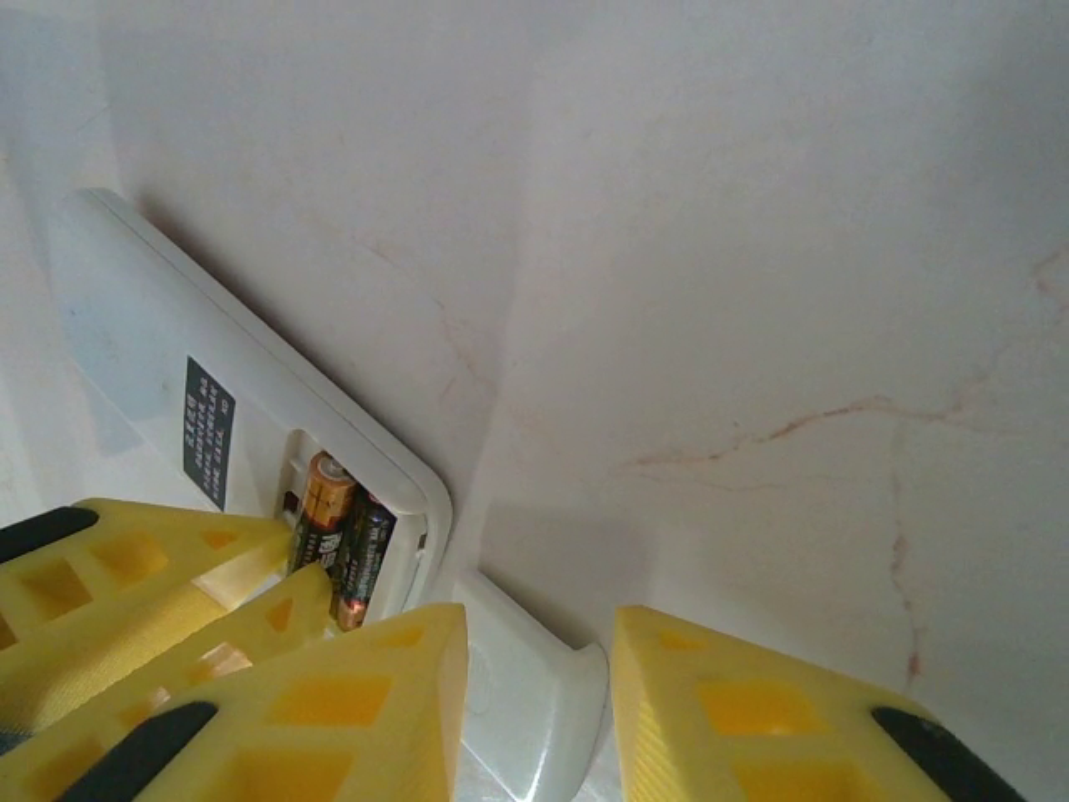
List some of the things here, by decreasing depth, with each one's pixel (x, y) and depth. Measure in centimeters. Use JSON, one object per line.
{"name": "white plastic battery cover", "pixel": [136, 309], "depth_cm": 15.8}
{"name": "white plastic battery cover", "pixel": [535, 702], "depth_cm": 12.4}

